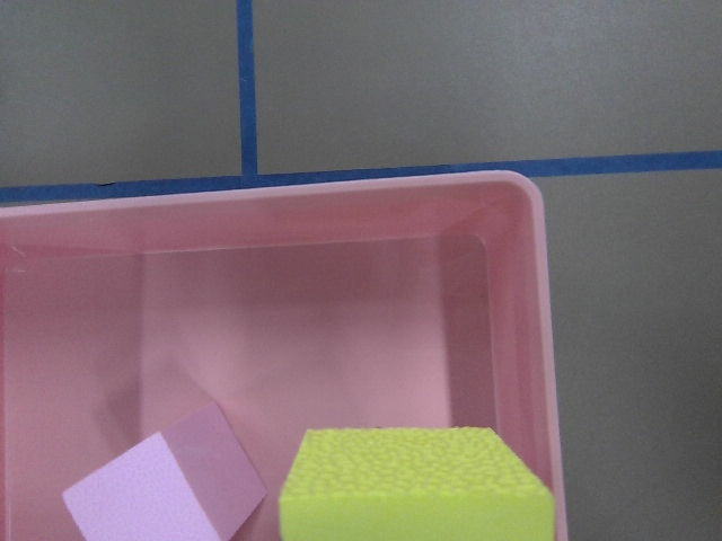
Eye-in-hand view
[request] Tell me the distance from the camera to pixel (2, 379).
[reply] 32.3 centimeters
[request] how far is pixel (2, 379) from pixel (625, 486) in real life
[reply] 37.2 centimeters
[request] Range to pixel (207, 317)?
[reply] 30.9 centimeters
[request] Please estimate how far pixel (207, 317) lies from pixel (608, 513).
[reply] 25.0 centimeters
[request] depth from camera for pixel (608, 513)
[reply] 28.1 centimeters
